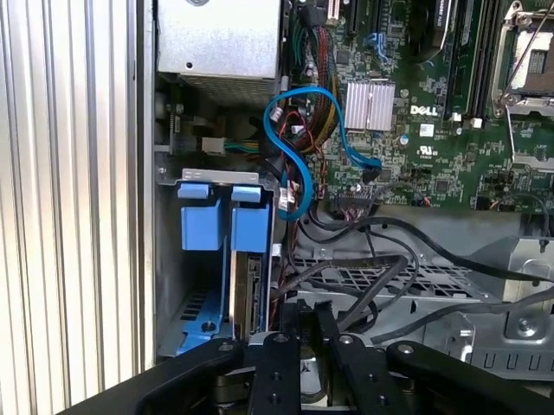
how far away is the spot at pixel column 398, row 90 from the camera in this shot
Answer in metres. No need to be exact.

0.32 m

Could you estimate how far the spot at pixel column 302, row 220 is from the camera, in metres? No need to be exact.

0.35 m

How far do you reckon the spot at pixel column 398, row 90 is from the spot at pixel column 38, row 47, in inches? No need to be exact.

14 in

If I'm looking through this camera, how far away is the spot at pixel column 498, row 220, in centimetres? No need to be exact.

36 cm

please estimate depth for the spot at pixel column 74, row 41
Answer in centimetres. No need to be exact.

32 cm

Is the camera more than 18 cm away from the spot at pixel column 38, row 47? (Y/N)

Y

